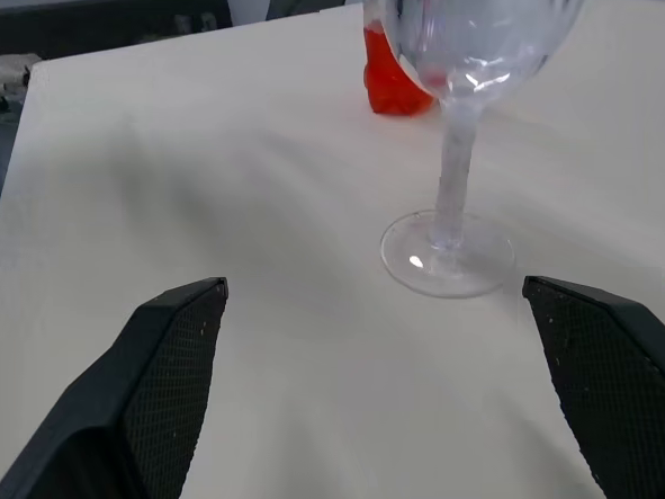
| the surface at (x=25, y=131) camera range | 408 millimetres |
| the surface at (x=335, y=179) distance to camera | 298 millimetres |
| the surface at (x=204, y=169) minus the surface at (x=206, y=285) depth | 229 millimetres |
| the surface at (x=492, y=439) z distance from camera | 151 millimetres |
| more distant of the surface at (x=491, y=19) / the surface at (x=663, y=479) | The surface at (x=491, y=19) |
